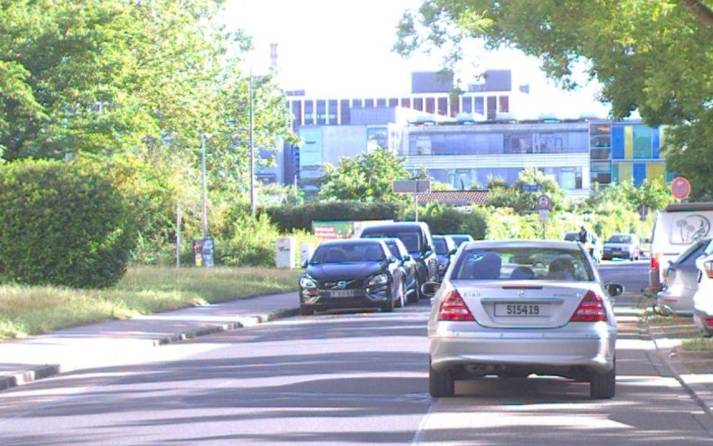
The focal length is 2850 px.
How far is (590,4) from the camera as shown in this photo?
49488mm

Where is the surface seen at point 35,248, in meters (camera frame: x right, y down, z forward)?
(-6.48, 0.50, 57.90)

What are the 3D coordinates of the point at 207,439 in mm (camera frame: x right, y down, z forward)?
(-1166, 1687, 22431)

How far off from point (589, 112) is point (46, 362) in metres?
15.4

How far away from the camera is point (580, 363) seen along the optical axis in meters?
24.3

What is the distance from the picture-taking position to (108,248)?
58.1 meters

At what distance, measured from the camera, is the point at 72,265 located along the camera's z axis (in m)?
57.8

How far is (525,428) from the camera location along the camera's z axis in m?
23.5

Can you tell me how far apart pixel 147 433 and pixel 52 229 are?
34710mm

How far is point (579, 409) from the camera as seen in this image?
84.8 feet

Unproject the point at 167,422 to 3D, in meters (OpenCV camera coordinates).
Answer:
(-1.63, 1.70, 24.65)

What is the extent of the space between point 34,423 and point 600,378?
197 inches

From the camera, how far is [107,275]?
58144 mm

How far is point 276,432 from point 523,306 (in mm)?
2599

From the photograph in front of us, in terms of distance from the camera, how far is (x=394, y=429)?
76.8 ft

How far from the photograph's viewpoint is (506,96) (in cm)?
5637
